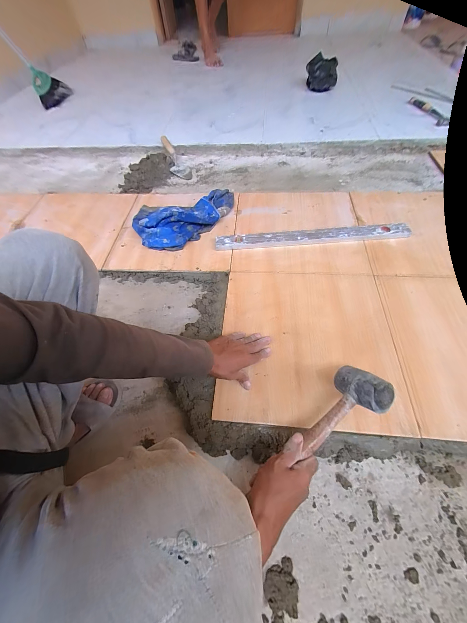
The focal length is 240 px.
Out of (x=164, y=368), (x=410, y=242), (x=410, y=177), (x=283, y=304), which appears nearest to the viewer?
(x=164, y=368)

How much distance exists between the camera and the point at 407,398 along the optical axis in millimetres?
487

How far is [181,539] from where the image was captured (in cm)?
11.8

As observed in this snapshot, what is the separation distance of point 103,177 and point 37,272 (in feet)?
3.466

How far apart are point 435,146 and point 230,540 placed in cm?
148.7

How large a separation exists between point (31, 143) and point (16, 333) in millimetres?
2140

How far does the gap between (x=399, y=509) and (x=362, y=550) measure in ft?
0.313

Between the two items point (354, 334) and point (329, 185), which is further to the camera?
point (329, 185)

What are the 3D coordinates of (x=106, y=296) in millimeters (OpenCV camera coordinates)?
(-380, -45, 709)

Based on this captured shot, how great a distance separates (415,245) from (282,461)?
714 millimetres

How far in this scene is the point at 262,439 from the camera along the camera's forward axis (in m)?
0.465

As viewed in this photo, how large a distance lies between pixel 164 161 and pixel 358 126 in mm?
874

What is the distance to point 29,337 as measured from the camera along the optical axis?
0.772 ft

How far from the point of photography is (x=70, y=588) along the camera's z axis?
11.2 cm

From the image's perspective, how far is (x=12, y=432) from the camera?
0.293 metres

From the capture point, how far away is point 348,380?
419 millimetres

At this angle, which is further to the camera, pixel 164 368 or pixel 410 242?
pixel 410 242

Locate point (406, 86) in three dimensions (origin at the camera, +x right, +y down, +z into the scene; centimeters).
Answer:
(93.7, -121.9, 128.2)

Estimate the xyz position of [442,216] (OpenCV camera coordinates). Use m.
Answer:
(0.669, -0.303, 0.758)

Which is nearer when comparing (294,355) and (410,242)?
(294,355)

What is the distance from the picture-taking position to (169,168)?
1040mm

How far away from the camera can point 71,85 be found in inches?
72.57

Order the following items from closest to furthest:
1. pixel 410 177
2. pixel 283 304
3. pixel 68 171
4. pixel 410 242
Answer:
pixel 283 304, pixel 410 242, pixel 410 177, pixel 68 171
